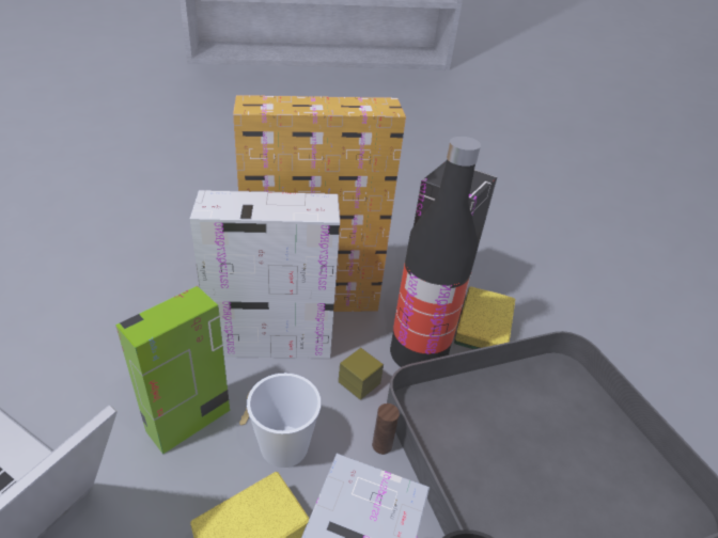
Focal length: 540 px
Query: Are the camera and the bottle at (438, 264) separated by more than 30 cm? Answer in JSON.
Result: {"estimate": true}
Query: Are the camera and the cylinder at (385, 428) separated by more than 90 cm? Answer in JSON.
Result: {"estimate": false}
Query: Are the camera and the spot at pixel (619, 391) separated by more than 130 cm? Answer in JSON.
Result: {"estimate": false}
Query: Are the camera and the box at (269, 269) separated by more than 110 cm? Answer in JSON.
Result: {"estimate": false}
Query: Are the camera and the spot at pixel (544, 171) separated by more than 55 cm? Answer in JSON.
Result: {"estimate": true}
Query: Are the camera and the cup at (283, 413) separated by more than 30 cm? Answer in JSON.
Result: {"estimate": true}
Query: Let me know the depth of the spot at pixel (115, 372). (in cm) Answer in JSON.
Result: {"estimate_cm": 64.9}
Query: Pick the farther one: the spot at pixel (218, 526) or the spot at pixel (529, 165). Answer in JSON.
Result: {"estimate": "spot at pixel (529, 165)"}
